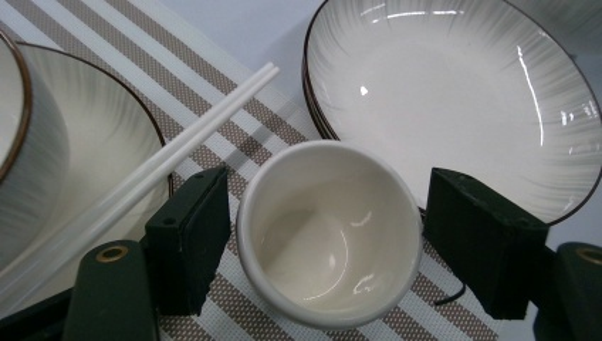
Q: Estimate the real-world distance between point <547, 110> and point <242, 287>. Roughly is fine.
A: 0.22 m.
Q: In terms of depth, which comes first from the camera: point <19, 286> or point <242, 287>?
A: Point <19, 286>.
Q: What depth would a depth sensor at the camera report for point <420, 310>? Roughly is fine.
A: 0.16 m.
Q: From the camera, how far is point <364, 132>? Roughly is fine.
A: 0.18 m.
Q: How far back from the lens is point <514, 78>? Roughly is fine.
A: 0.21 m.
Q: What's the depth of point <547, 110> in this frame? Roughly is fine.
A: 0.20 m.
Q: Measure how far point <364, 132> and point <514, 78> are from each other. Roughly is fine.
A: 0.12 m.
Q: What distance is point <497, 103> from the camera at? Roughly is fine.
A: 0.21 m.
